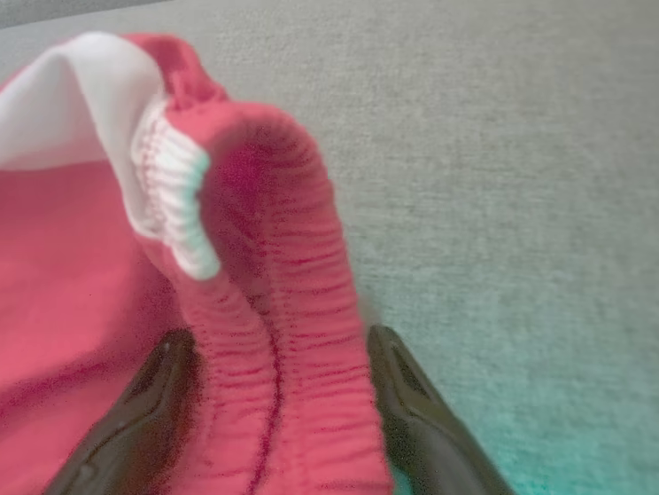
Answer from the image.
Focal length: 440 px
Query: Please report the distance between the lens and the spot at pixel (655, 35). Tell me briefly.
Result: Estimated at 6.5 inches.
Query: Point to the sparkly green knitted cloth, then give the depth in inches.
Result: I don't see a sparkly green knitted cloth.
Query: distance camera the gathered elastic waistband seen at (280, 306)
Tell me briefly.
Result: It's about 3.5 inches away.
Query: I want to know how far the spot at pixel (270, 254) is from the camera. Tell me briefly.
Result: The depth is 3.5 inches.
